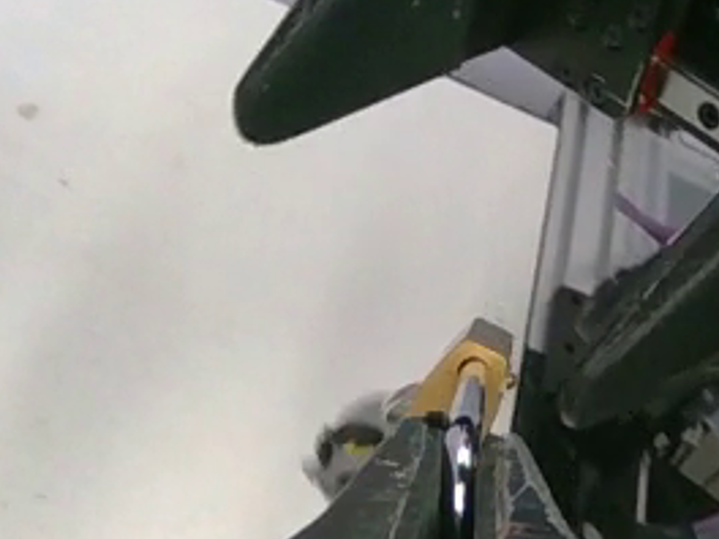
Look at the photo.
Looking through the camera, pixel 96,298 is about 0.64 m away.
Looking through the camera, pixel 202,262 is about 0.68 m away.
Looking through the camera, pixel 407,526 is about 0.11 m away.
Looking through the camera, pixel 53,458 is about 0.58 m away.
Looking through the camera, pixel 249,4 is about 0.82 m away.
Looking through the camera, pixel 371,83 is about 0.25 m away.
